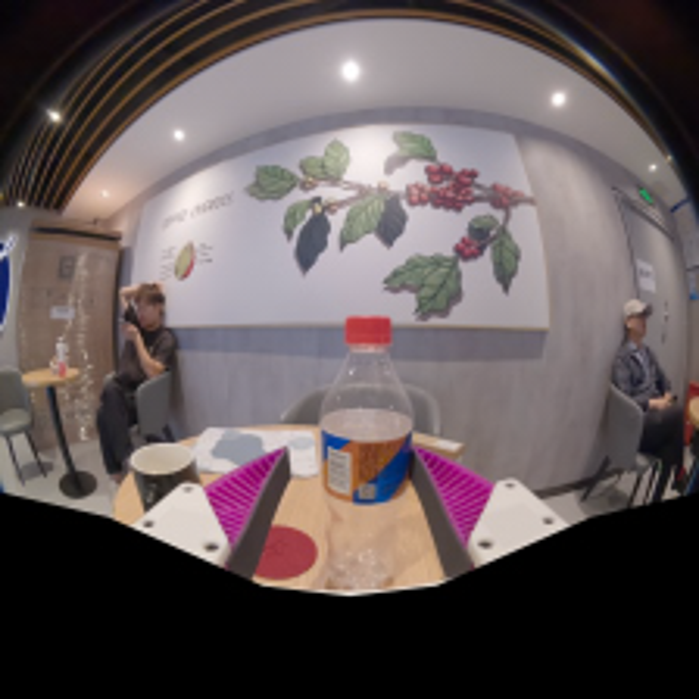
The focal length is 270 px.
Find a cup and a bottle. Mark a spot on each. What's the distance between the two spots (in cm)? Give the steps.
Cup: pixel (157, 475), depth: about 20.6 cm
Bottle: pixel (366, 410), depth: about 16.1 cm
Gap in the image plane: about 23.1 cm
Depth gap = 20.6 - 16.1 = 4.5 cm
Straight-line distance = sqrt(gap in the image plane^2 + depth gap^2) = sqrt(23.1^2 + 4.5^2) = 23.5 cm
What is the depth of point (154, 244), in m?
1.670
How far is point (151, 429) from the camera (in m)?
1.381
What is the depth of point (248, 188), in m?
1.424
